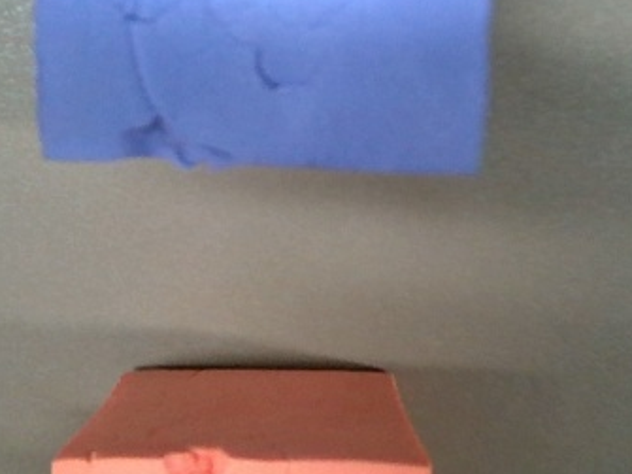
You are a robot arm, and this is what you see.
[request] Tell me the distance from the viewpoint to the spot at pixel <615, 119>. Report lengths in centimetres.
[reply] Close to 15.7 centimetres.
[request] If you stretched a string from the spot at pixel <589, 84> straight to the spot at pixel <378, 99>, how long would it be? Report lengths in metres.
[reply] Roughly 0.075 metres.
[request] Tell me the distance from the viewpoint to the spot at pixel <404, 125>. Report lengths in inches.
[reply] It's 3.9 inches away.
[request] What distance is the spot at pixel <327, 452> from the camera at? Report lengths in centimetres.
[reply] 12.1 centimetres, roughly.
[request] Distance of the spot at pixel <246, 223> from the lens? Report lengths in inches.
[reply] Close to 6.5 inches.
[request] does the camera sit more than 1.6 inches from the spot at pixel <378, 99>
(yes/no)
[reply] yes
